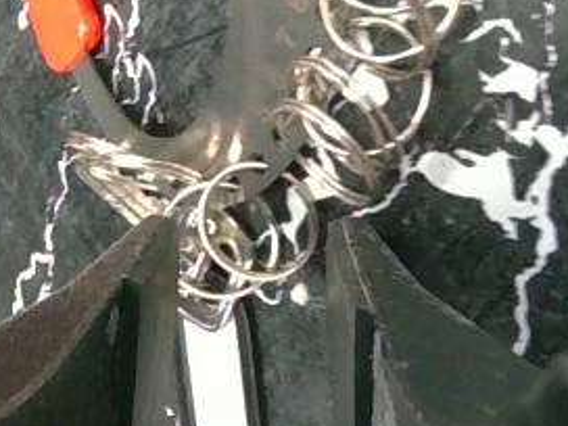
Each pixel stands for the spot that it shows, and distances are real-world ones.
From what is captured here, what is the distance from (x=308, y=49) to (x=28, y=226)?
0.338ft

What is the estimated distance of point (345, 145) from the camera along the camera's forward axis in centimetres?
15.0

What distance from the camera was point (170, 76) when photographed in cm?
17.5

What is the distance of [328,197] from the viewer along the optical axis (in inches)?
6.20

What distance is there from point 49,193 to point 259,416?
0.07 m

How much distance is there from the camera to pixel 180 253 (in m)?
0.18

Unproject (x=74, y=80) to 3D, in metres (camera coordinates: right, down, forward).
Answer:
(-0.045, -0.029, 0.195)

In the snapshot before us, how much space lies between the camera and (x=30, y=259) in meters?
0.23

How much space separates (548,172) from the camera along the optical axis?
130mm

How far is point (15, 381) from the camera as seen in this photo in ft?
0.27

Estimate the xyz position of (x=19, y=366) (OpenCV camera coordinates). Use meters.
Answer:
(-0.024, 0.014, 0.085)

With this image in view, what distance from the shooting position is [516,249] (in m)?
0.14

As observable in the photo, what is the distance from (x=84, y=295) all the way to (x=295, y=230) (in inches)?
2.50

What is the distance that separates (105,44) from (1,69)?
0.133 feet

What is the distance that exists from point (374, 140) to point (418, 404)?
8.1 cm

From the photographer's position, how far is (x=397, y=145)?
14.5cm

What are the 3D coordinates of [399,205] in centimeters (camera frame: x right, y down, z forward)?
(1.9, -0.1, 14.8)

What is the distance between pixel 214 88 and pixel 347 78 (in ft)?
0.10
